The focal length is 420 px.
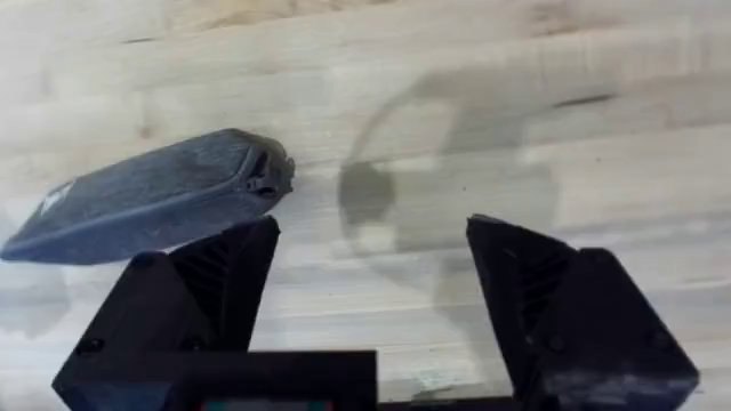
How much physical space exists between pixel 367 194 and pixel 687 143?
0.934 ft

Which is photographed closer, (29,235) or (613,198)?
(29,235)

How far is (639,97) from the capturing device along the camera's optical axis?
1.184 ft

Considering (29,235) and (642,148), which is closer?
(29,235)

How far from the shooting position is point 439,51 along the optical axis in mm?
367

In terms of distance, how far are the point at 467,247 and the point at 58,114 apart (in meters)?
0.41

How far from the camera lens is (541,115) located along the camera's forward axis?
14.54 inches

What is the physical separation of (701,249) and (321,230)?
0.35 meters

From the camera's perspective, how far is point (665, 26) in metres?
0.35

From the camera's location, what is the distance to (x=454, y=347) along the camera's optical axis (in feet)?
1.34

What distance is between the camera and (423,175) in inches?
15.19

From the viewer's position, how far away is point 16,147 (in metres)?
0.41

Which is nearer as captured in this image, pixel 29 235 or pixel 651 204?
pixel 29 235

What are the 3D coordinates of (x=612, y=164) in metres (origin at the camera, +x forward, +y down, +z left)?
(0.372, -0.031, -0.216)

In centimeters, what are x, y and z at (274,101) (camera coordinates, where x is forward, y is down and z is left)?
(38.5, -9.1, 8.8)

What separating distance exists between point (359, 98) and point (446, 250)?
0.16 meters

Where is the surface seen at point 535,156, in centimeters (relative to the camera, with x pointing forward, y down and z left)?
(37.5, -3.8, -14.8)

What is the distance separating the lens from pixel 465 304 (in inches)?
15.84

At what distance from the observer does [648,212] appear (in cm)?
37.6

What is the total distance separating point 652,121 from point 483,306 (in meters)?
0.22

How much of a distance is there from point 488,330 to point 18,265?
1.582ft
